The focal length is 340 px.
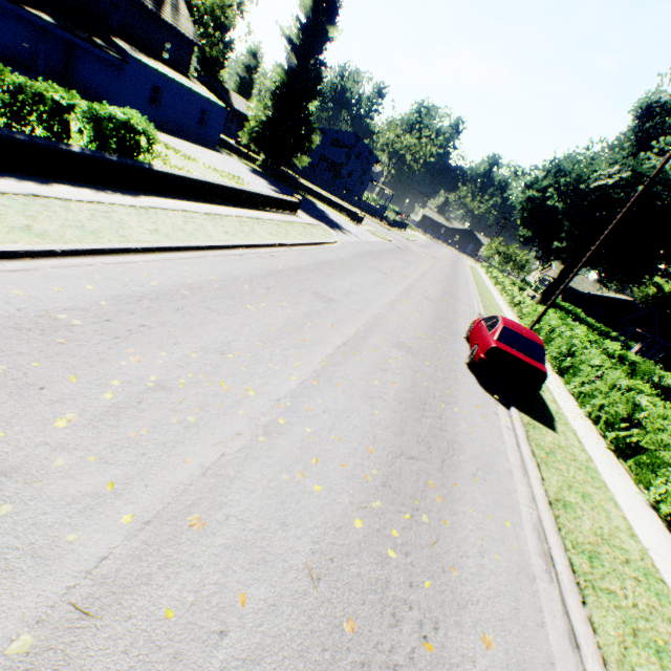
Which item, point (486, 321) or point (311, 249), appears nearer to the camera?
point (486, 321)

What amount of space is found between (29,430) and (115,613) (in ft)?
5.85

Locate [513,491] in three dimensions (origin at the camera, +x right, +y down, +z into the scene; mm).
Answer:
(3017, 2643, 5695)

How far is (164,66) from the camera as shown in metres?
25.8

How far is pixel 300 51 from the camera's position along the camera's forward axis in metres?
28.3

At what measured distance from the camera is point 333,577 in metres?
3.12

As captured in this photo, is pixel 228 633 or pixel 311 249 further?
pixel 311 249

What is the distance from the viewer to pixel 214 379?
4.66 m

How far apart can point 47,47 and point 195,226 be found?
81.3 feet

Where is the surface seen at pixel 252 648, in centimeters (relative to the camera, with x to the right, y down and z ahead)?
(-60, 227, 243)

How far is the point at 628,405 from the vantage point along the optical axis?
973 cm

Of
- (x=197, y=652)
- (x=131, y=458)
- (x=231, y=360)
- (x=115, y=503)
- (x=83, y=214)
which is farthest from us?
(x=83, y=214)

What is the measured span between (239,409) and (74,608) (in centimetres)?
238

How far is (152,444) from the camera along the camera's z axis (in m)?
3.42

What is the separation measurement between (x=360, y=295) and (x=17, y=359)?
9.19 meters

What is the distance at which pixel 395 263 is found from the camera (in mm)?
21297

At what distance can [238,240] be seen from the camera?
33.4 feet

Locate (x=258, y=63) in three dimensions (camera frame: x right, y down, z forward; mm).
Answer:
(-15963, -56360, 69500)

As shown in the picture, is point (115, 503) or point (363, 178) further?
point (363, 178)

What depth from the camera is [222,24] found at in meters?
56.6

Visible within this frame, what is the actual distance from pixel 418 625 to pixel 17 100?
11613mm

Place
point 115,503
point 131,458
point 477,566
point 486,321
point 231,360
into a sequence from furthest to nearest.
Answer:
point 486,321
point 231,360
point 477,566
point 131,458
point 115,503

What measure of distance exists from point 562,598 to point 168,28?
40.1 metres
